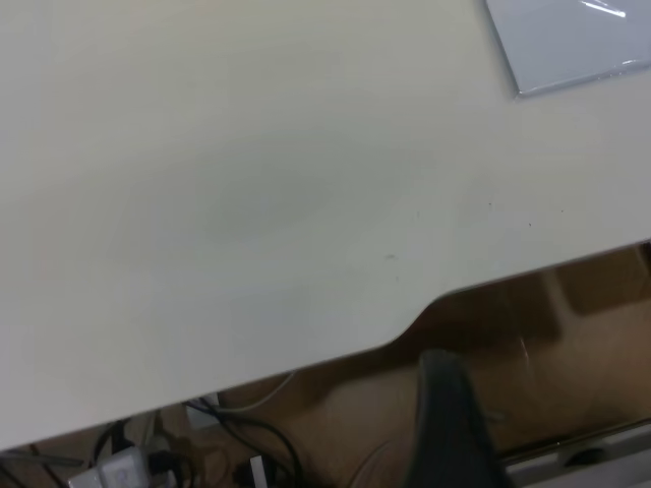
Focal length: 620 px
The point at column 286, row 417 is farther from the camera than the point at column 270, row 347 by 79.5 cm.
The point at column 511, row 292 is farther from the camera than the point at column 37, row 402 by 86.2 cm.
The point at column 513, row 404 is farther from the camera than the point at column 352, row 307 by 80.7 cm.
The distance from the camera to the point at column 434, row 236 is 46.5 cm.
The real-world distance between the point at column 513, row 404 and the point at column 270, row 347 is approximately 94.1 cm.
